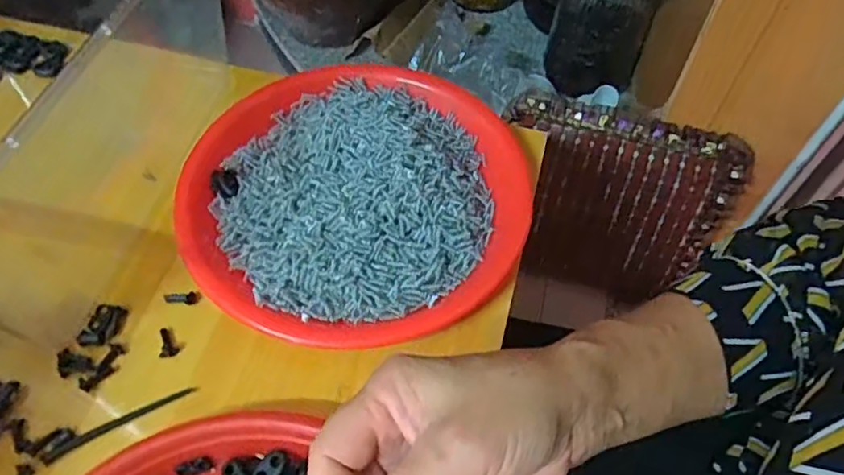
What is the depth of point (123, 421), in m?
0.334
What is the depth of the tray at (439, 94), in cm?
40.2
